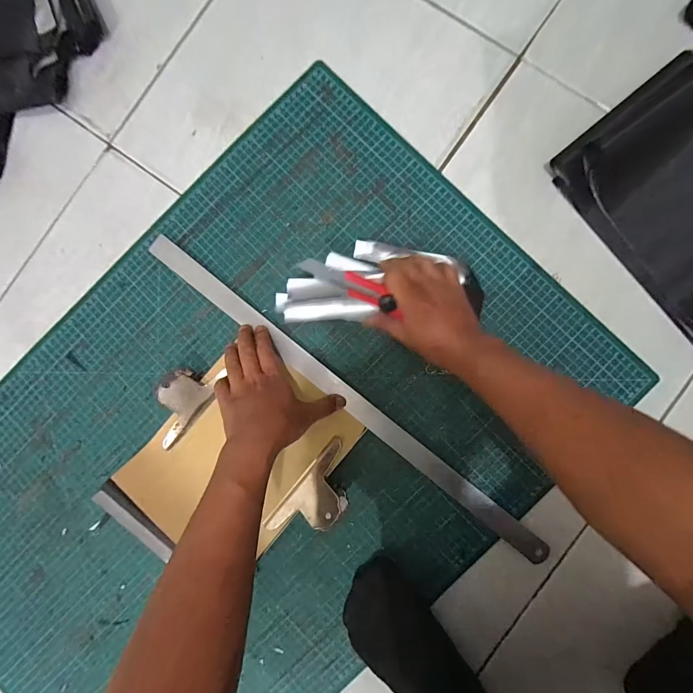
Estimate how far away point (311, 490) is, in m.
0.408
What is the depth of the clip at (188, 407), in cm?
43.8
